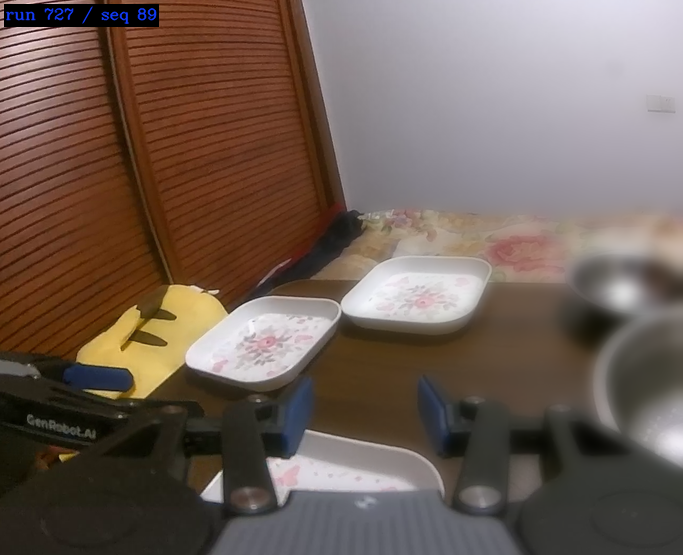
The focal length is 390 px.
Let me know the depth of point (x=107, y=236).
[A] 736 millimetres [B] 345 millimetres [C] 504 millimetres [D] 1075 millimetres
A
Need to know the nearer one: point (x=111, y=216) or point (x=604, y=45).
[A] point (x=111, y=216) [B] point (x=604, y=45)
A
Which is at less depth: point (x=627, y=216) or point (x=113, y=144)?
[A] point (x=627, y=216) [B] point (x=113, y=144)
B
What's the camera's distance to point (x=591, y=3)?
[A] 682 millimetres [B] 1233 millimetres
B
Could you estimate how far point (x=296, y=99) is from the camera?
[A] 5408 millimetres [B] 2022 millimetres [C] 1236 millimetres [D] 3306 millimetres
C
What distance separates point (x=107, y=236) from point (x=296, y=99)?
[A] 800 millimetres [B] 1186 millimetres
A
